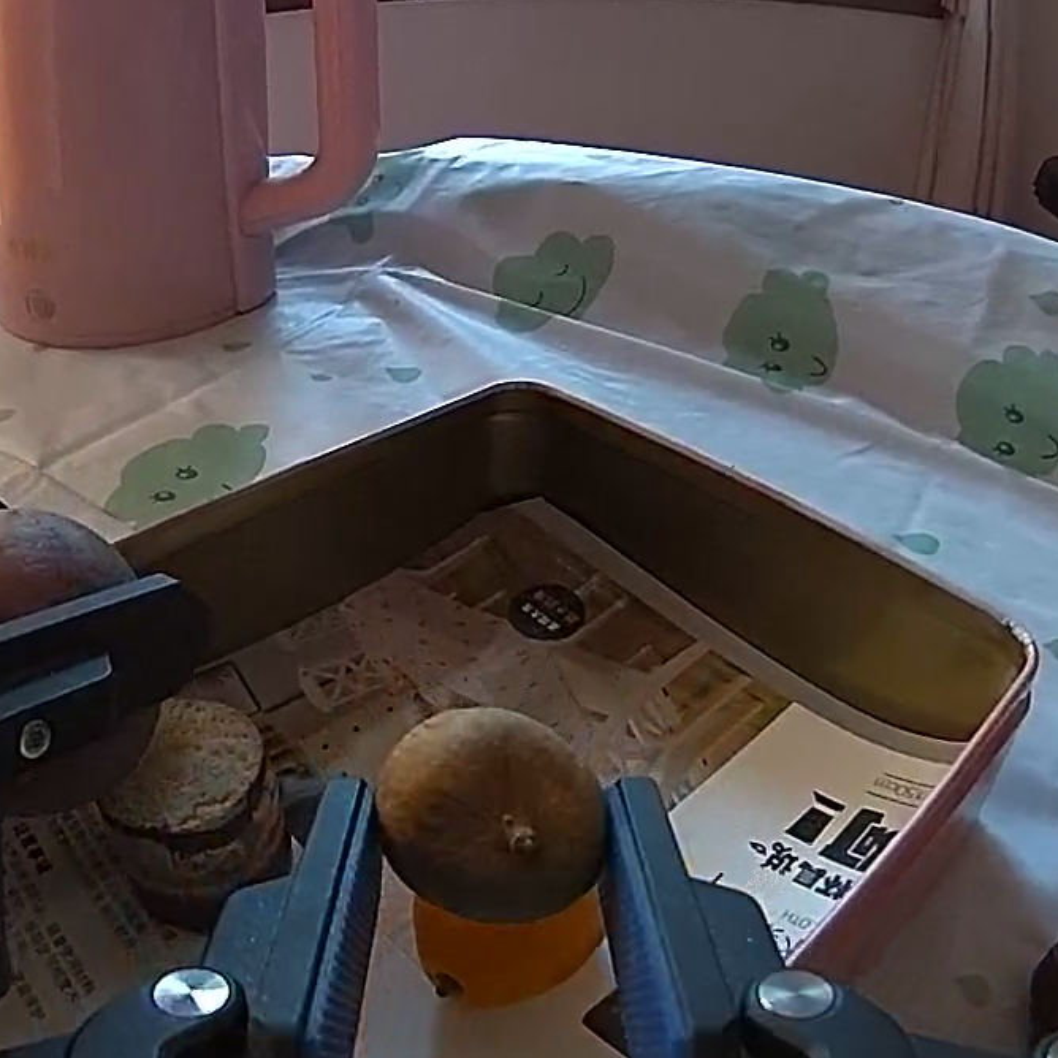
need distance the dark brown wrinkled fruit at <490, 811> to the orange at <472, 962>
Roughly 2.0 inches
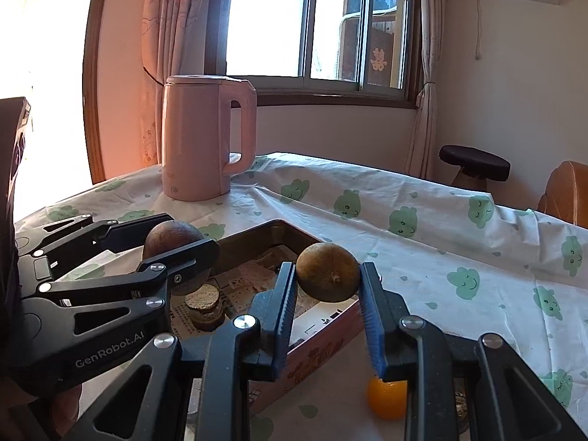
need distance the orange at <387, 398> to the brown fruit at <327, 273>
Roughly 4.5 inches
